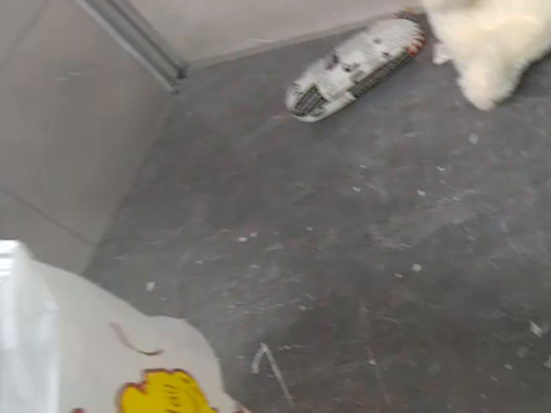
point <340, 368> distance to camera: 44.4 cm
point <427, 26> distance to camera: 58.8 cm
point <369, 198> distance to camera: 51.7 cm
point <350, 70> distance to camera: 57.6 cm
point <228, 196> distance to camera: 65.5 cm
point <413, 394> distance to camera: 39.1 cm
